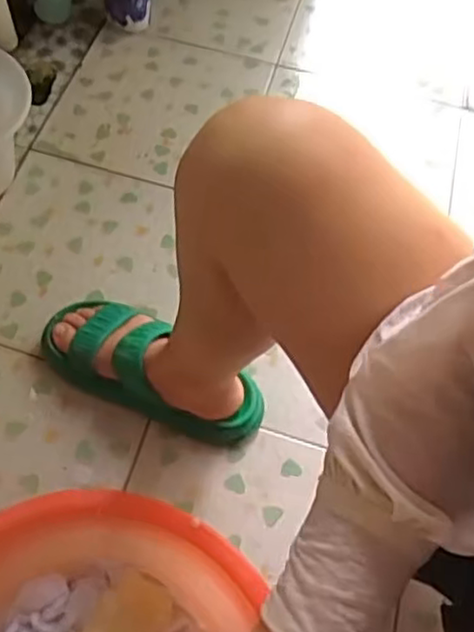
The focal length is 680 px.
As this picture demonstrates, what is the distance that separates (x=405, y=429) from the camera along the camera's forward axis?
35.9 cm

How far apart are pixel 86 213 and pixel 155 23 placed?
394mm

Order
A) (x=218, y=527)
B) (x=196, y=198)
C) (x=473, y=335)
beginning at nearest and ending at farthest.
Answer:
1. (x=473, y=335)
2. (x=196, y=198)
3. (x=218, y=527)

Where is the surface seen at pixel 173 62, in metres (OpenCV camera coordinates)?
(-0.103, -0.410, 1.061)

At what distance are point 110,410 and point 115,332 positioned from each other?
0.089 meters

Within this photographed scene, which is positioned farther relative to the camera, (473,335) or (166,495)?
(166,495)

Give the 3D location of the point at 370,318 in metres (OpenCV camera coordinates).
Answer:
(0.080, 0.001, 0.418)

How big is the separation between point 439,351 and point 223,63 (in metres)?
0.854

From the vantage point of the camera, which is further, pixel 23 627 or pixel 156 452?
pixel 156 452

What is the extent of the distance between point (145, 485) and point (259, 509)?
0.126 m

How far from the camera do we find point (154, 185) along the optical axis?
93.1 centimetres

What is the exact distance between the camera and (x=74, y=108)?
1001 mm

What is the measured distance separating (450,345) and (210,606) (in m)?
0.402

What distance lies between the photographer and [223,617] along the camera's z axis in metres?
0.627

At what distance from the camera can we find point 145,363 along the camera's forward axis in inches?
27.71

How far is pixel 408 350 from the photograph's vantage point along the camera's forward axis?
13.84 inches

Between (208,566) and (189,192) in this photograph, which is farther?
(208,566)

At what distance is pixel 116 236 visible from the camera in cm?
89.4

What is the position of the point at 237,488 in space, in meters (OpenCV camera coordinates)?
(-0.002, 0.184, 0.745)

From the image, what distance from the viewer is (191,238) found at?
45.3cm

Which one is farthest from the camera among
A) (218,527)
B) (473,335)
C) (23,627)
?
(218,527)

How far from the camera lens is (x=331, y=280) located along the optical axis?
16.18 inches

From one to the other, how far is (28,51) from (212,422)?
0.685 meters
